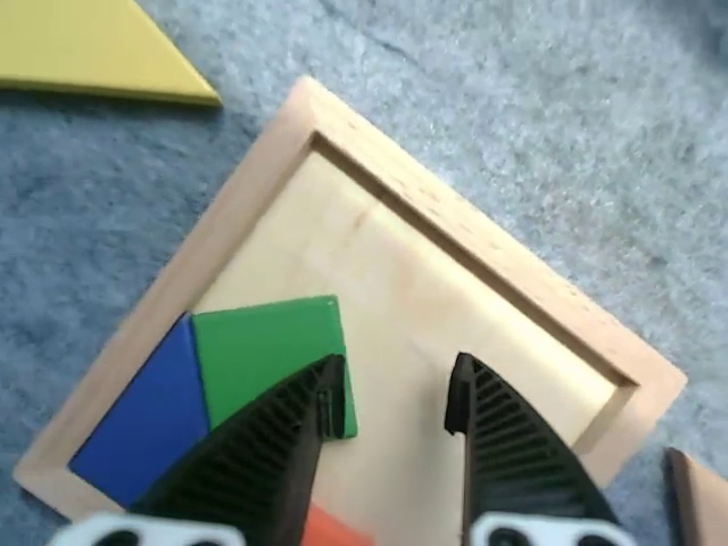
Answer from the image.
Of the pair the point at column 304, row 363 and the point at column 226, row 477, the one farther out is the point at column 304, row 363.
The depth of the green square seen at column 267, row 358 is 123 mm.
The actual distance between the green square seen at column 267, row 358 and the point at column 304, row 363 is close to 9 mm.
